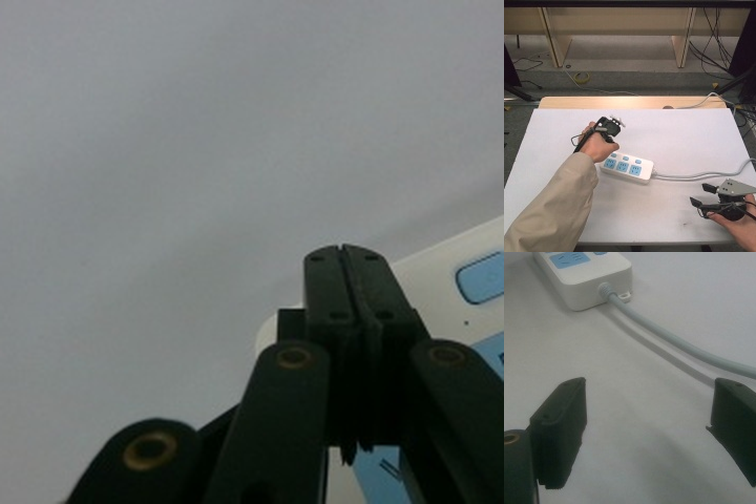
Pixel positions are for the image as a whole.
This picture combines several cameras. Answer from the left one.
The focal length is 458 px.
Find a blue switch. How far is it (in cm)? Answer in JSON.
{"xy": [490, 278], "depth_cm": 13.4}
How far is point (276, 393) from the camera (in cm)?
6.3
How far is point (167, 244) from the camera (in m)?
0.181
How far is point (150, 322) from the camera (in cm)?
17.7
